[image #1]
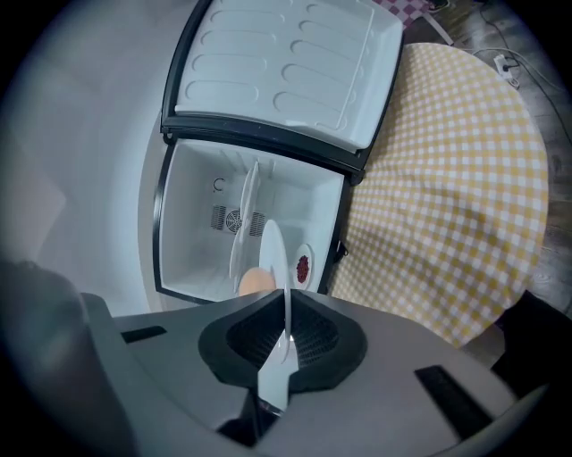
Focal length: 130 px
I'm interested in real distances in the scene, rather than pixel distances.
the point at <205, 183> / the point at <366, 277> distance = 55.5cm
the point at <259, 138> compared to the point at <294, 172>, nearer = the point at <259, 138>
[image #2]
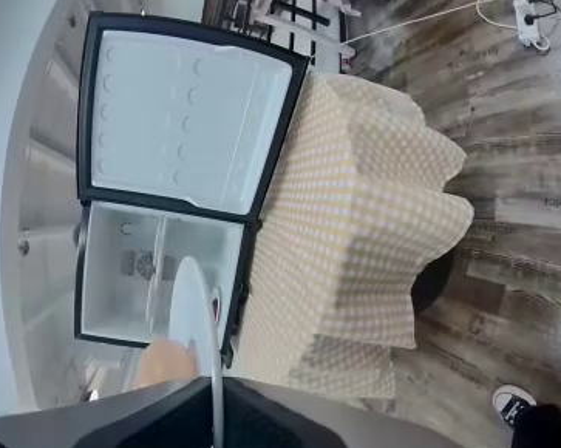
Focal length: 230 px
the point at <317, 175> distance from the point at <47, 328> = 442.1cm
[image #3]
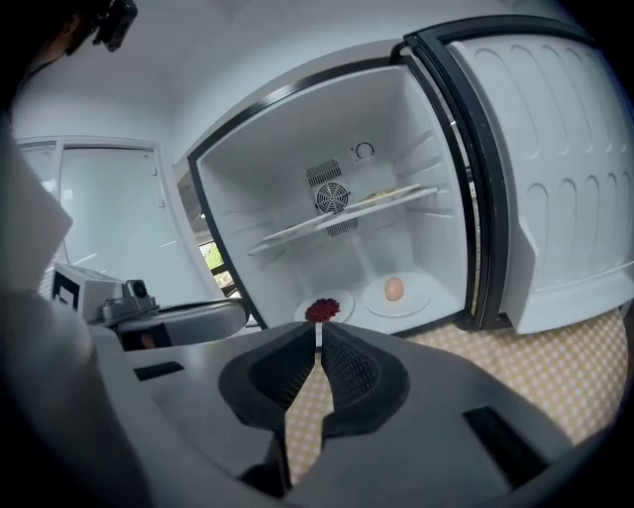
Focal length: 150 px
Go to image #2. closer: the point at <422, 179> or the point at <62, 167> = the point at <422, 179>
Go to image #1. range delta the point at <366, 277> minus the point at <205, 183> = -16.2cm
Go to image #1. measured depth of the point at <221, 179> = 45.3cm
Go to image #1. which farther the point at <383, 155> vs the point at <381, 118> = the point at <383, 155>
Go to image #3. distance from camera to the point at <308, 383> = 25.4cm
